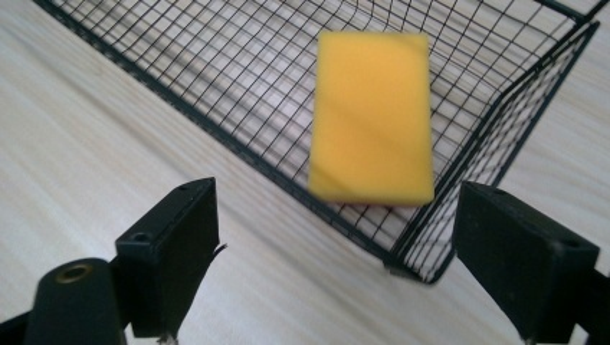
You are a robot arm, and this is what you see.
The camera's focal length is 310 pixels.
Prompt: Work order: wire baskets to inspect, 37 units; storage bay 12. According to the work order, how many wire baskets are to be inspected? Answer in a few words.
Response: 37 units

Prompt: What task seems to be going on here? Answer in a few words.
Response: Moving a sponge into or out of a basket

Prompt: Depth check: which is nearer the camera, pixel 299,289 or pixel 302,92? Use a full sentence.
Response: Pixel 299,289 and pixel 302,92 differ in depth, and the closer of them is pixel 299,289.

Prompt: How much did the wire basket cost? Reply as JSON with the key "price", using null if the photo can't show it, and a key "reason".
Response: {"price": null, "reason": "The photo doesn't show what the basket cost."}

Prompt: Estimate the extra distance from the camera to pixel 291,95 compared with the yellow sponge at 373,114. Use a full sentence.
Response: Behind the yellow sponge at 373,114, at a greater camera distance, sits pixel 291,95, by 5.1 cm.

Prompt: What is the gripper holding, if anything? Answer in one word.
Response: Nothing

